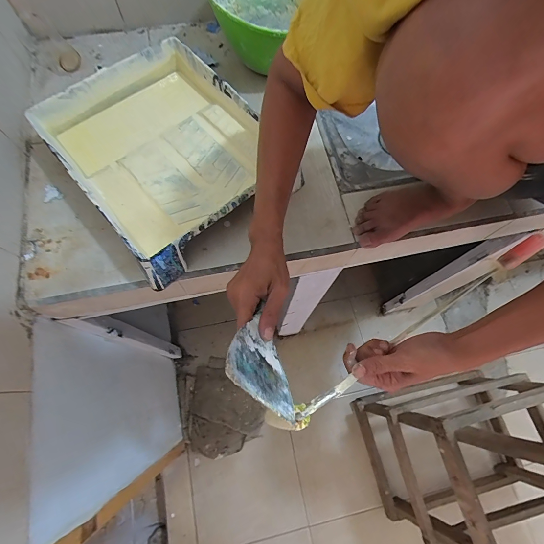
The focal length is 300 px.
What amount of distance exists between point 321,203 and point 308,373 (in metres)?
1.01

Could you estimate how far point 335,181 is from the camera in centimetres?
56.7

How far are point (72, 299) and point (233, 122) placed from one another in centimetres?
40.1

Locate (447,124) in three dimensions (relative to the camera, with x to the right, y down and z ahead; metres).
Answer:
(0.102, -0.086, 0.177)

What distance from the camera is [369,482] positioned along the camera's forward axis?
1236mm

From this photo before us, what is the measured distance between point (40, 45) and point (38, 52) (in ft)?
0.07

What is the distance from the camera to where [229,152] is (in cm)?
53.3

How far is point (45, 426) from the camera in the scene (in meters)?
0.47

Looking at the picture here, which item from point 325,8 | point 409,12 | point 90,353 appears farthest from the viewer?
point 90,353

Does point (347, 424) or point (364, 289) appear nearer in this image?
point (347, 424)

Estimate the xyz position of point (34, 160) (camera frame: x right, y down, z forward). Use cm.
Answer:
(-41.5, -19.5, 52.8)

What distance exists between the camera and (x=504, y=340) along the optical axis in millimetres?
314

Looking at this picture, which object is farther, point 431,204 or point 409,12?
point 431,204

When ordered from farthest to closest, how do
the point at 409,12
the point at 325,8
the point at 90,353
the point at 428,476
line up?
the point at 428,476 → the point at 90,353 → the point at 325,8 → the point at 409,12

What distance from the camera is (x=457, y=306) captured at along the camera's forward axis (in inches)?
59.22

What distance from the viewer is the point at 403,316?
1489mm

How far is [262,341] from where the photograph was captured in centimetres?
32.7

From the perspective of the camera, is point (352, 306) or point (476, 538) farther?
point (352, 306)

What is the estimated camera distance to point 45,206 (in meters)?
0.50

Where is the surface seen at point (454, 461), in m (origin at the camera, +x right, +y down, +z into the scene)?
(0.436, 0.453, 0.723)

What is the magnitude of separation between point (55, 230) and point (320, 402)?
48.1cm

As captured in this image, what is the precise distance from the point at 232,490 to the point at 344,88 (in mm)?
1389

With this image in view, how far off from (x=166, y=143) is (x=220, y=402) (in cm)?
106.4
